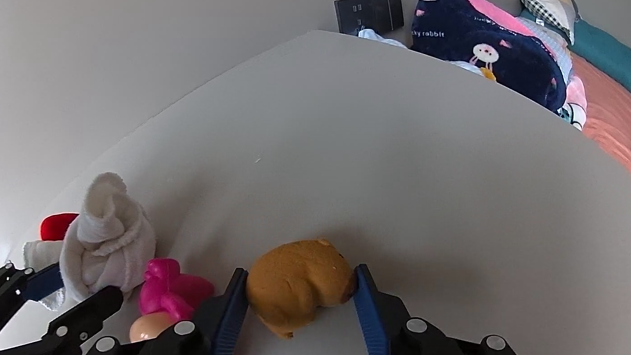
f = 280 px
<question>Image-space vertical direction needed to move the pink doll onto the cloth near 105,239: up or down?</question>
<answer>up</answer>
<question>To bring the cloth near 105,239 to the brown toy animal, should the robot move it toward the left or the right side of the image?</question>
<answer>right</answer>
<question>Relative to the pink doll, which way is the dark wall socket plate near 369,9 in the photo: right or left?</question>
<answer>right</answer>
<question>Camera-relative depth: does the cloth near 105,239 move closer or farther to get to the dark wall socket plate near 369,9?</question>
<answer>farther</answer>
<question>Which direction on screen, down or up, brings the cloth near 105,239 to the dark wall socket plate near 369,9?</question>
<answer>up</answer>
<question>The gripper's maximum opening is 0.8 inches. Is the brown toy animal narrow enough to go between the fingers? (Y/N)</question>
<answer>N</answer>
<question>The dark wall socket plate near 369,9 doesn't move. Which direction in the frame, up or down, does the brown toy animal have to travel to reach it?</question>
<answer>up</answer>
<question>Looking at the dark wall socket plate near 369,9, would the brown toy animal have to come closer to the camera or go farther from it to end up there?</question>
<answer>farther</answer>
